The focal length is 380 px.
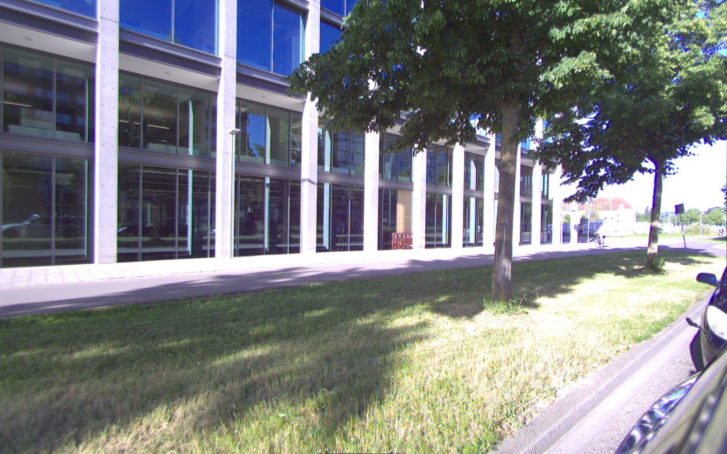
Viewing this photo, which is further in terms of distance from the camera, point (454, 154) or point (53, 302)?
point (454, 154)

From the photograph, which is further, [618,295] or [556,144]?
[556,144]

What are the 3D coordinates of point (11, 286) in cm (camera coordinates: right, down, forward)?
(-723, 129, 783)

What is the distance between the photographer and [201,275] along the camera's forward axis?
9684 mm

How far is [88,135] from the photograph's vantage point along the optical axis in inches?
508

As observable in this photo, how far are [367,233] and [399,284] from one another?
10.1 meters

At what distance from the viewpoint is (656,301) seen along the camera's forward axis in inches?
275

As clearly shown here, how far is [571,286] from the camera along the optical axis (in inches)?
345

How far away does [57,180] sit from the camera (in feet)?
40.6

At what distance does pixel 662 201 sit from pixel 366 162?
12.0 m

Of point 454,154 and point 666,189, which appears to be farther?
point 454,154

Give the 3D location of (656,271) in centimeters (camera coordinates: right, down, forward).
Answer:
(968, 153, 1225)

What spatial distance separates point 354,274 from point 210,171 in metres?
8.43

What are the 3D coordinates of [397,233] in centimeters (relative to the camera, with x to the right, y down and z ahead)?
(227, 61, 2217)

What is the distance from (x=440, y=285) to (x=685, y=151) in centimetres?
1111

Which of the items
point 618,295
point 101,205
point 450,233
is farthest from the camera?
point 450,233

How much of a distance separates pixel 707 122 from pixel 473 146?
629 inches

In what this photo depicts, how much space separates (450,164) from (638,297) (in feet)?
72.7

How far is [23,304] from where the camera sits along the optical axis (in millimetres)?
6490

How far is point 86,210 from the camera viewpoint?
12902 millimetres

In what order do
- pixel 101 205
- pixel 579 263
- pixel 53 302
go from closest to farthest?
pixel 53 302, pixel 101 205, pixel 579 263

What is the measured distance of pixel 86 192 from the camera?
507 inches

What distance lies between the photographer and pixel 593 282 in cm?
946
